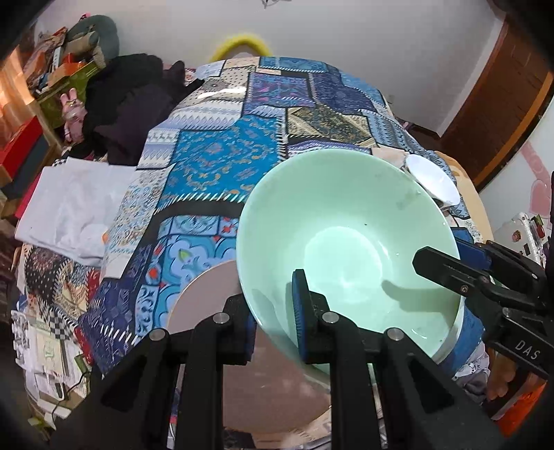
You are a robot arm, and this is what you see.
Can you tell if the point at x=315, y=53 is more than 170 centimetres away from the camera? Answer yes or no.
no
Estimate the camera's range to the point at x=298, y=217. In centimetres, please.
14.4 centimetres
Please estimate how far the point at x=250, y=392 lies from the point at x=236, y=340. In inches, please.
5.7 inches
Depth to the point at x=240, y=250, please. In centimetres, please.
9.7 centimetres
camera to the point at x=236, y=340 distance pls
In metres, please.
0.071 metres
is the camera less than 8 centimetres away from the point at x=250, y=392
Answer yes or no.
no
